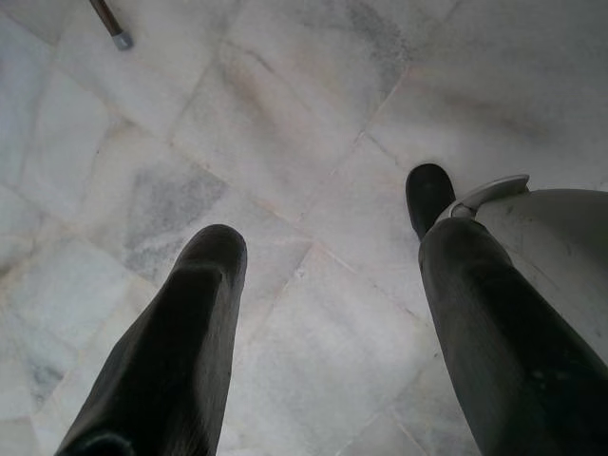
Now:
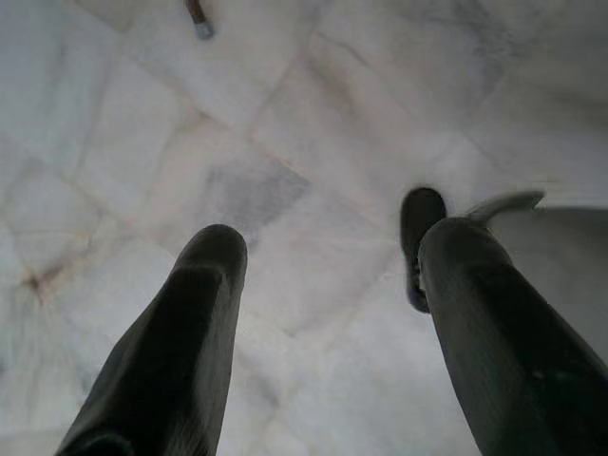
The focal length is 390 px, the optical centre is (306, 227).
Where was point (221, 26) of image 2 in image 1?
[140, 37]
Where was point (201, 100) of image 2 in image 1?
[126, 108]
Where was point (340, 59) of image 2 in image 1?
[249, 66]
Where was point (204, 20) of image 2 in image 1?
[121, 32]
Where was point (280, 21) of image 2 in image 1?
[194, 31]
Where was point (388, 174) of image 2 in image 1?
[297, 174]
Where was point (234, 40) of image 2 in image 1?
[152, 50]
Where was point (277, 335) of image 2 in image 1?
hidden
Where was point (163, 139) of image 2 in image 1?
[94, 145]
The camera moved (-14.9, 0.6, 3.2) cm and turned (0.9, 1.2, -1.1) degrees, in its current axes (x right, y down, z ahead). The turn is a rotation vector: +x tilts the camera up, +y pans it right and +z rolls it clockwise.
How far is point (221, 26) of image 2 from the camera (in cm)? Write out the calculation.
In image 1: (140, 37)
Lens distortion: small
With the camera's turn undone = (140, 37) rotated by (-0.9, -1.2, 1.1) degrees = (135, 40)
Disparity in x = 135 - 221 = -86 px
Pixels from centre = 135 - 306 = -171 px
Depth = (focal length * move right - pixels from centre * move ahead) / disparity = (390 * (-14.9) - (-171) * 3.2) / (-86) = (-5811 - (-547.2)) / (-86) = -5263.8 / (-86) = 61.2 cm
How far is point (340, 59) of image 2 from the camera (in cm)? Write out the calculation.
In image 1: (249, 66)
Lens distortion: small
With the camera's turn undone = (249, 66) rotated by (-0.9, -1.2, 1.1) degrees = (244, 71)
Disparity in x = 244 - 340 = -96 px
Pixels from centre = 244 - 306 = -62 px
Depth = (focal length * move right - pixels from centre * move ahead) / disparity = (390 * (-14.9) - (-62) * 3.2) / (-96) = (-5811 - (-198.4)) / (-96) = -5612.6 / (-96) = 58.5 cm
